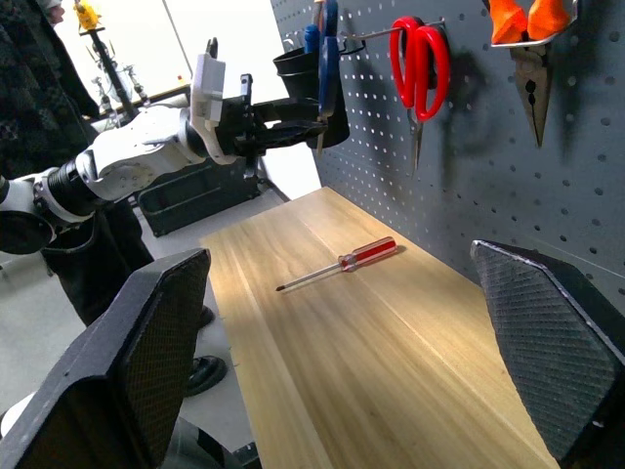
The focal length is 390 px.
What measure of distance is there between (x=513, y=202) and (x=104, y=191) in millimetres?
410

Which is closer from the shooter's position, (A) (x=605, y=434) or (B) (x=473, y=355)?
(A) (x=605, y=434)

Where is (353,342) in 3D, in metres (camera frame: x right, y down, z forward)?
(0.050, 0.120, 0.421)

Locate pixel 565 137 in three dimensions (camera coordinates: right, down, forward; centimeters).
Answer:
(18.5, -6.8, 27.4)

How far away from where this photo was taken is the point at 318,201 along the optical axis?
779mm

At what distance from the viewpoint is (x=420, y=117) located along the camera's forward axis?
1.195 ft

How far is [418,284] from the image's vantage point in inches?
18.67

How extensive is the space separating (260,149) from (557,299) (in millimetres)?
362

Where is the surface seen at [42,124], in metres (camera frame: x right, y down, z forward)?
(-0.614, -0.249, 0.885)

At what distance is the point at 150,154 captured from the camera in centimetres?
39.2

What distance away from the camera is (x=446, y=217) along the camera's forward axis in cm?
47.6

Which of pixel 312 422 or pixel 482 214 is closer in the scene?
pixel 312 422

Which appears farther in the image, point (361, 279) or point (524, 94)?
point (361, 279)

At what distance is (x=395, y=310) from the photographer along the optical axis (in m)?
0.447

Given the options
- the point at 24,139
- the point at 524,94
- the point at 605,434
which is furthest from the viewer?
the point at 24,139

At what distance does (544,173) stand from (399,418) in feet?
0.772

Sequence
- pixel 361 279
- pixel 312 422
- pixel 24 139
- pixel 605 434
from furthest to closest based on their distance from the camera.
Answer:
1. pixel 24 139
2. pixel 361 279
3. pixel 312 422
4. pixel 605 434

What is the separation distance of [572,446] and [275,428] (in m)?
0.327

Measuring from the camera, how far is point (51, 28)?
0.942m

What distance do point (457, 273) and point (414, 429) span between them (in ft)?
0.709

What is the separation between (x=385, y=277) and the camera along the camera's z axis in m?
0.508

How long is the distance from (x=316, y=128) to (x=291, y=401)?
0.277 m

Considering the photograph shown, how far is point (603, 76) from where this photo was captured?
0.235 meters
